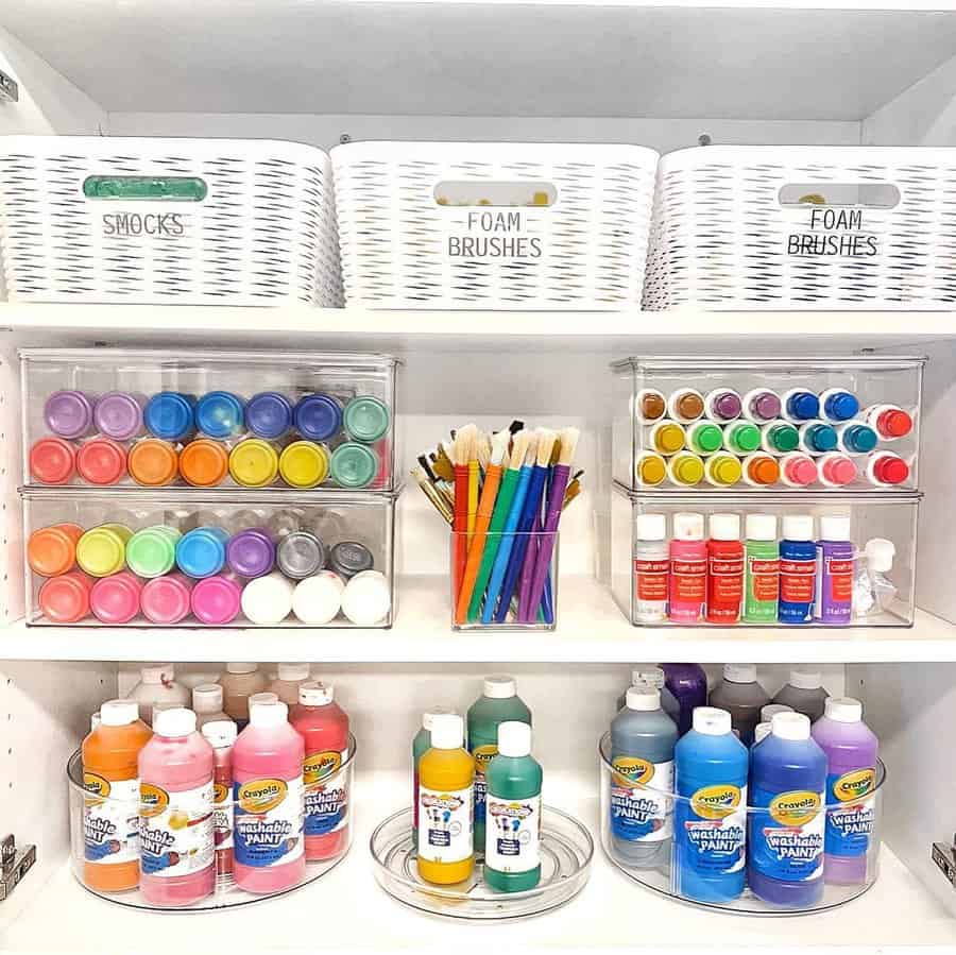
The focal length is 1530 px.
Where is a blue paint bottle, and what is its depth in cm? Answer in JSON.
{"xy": [787, 815], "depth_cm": 148.4}
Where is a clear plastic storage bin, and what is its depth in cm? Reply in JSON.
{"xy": [208, 419], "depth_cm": 149.0}
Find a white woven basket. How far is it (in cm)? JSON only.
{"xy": [494, 235], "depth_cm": 140.5}
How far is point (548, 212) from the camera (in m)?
1.401
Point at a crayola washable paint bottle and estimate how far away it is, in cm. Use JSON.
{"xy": [175, 812], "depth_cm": 146.2}
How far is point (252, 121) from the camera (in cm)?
169.7
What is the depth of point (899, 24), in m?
1.429
